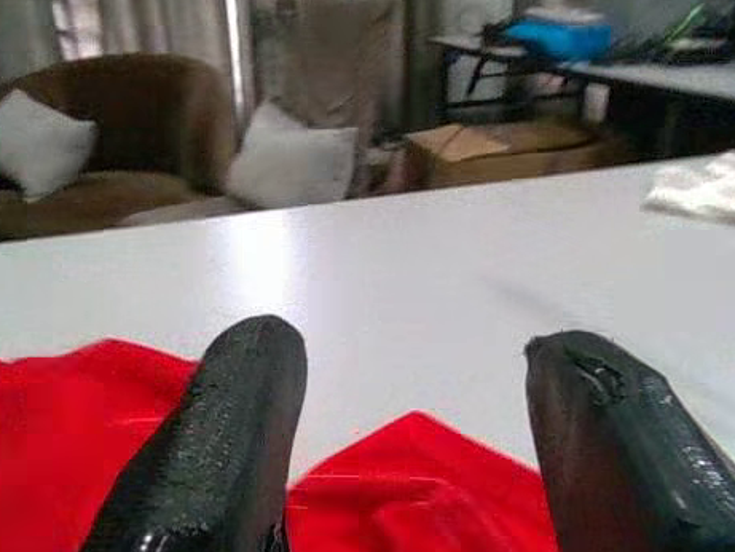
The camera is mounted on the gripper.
Find the depth of the spot at pixel x=558, y=511. Report lengths in millimeters. Say it as you would aloud. eighty-eight millimetres
Between the spot at pixel x=708, y=481 and the spot at pixel x=726, y=420, which is nearer the lens? the spot at pixel x=708, y=481
Which is nearer in depth, the spot at pixel x=453, y=544 or the spot at pixel x=386, y=453? the spot at pixel x=453, y=544
How distant is the spot at pixel x=687, y=179 from the spot at pixel x=708, y=481, in millimeters? Say it as you would aloud. six hundred sixty-five millimetres
Any idea how far the spot at pixel x=558, y=511 is from the spot at pixel x=386, y=453, in millimeters? Say it as you would aloud. two hundred two millimetres
Camera-to-spot at pixel x=21, y=530 range, in millimeters? Say it as you would aloud. one hundred seventy-seven millimetres
What depth does the camera see the spot at pixel x=687, y=179 at, in millimeters? Say it as you would aloud. six hundred fifty-two millimetres
Any idea how far the spot at pixel x=21, y=530 is from the spot at pixel x=726, y=420, in millimeters? Say it as you would aloud. three hundred five millimetres
